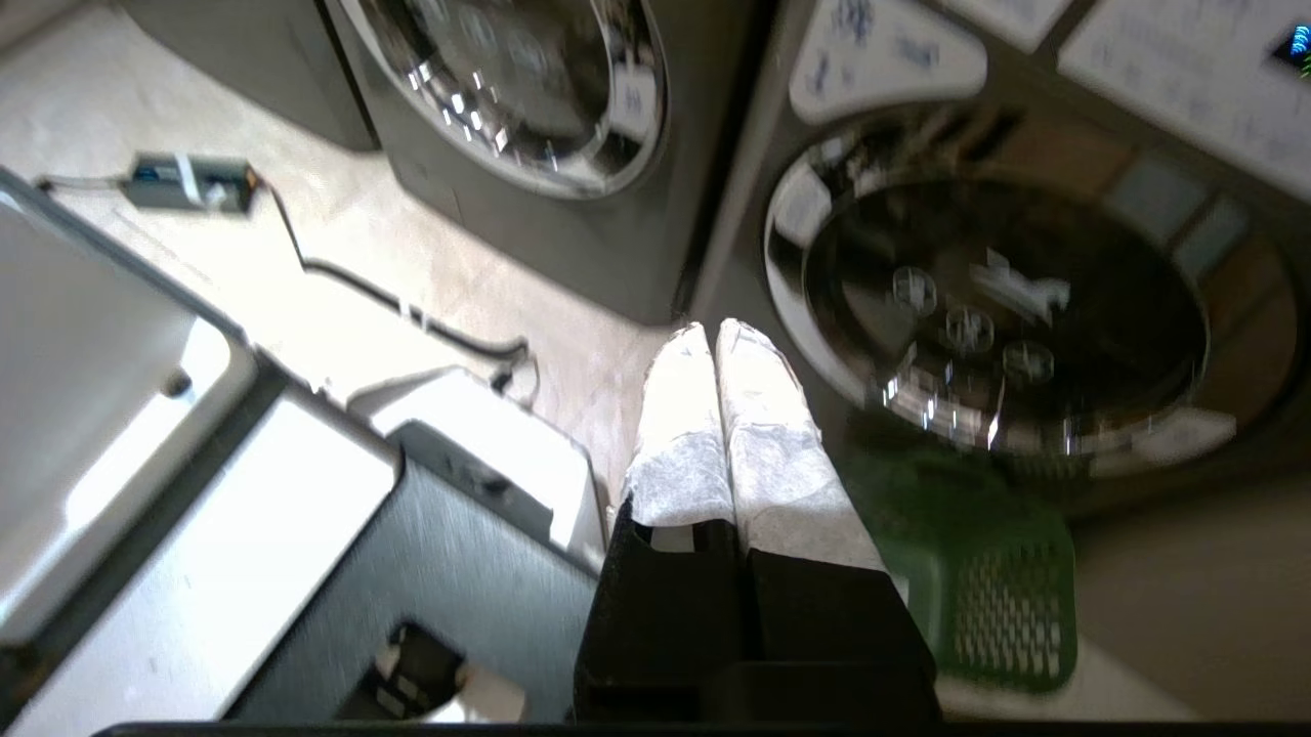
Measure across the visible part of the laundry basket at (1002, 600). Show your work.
True size ≈ 35.4 cm
Endpoints: (928, 448), (1047, 691)
Apparent size = sqrt((1047 - 928)^2 + (691 - 448)^2) = 271 px
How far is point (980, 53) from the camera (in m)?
0.503
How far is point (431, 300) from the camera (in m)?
1.297
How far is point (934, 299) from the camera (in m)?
0.754
